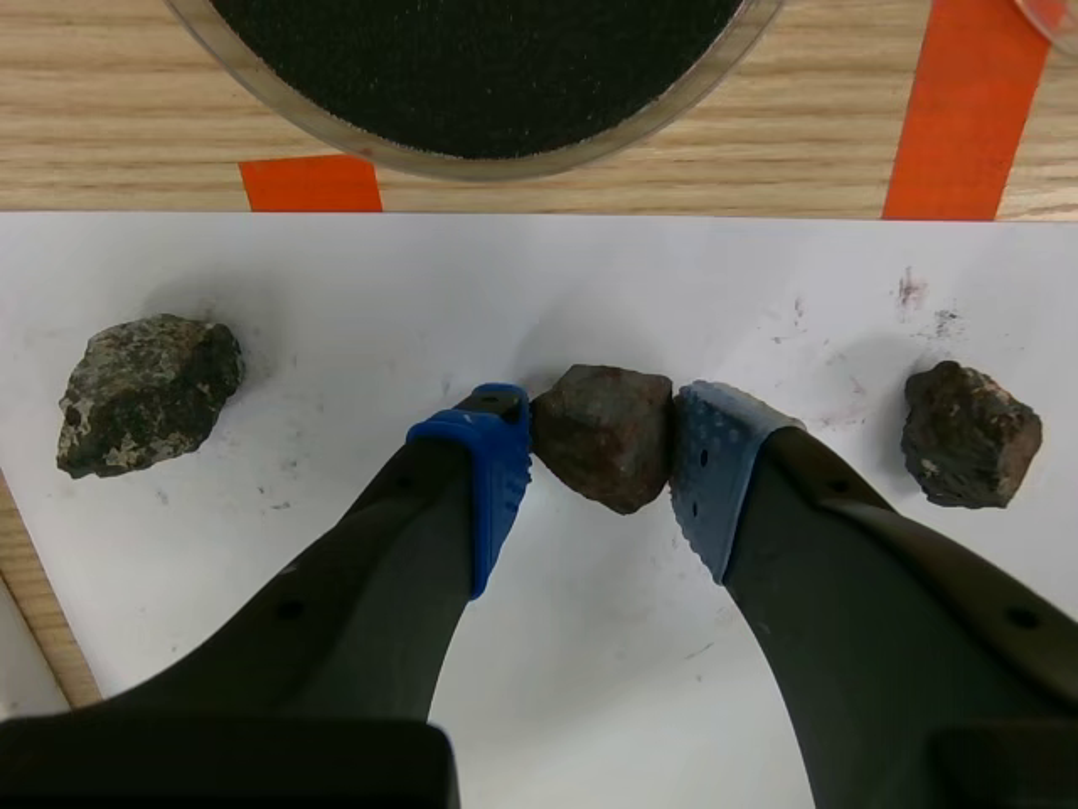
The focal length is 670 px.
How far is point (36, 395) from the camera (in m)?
0.113
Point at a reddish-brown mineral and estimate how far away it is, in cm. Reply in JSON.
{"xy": [608, 442], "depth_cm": 12.2}
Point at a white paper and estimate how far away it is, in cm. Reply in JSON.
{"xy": [558, 673], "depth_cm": 15.4}
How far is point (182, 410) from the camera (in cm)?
9.9
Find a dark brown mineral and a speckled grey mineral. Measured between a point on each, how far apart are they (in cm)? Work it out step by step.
Dark brown mineral: at (967, 435), depth ≈ 10.9 cm
Speckled grey mineral: at (145, 393), depth ≈ 9.4 cm
Offset in the image plane ≈ 12.7 cm
Depth offset = 10.9 - 9.4 = 1.5 cm
Distance = √(offset in the image plane² + depth offset²) = √(12.7² + 1.5²) = 12.8 cm
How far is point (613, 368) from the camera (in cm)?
11.8
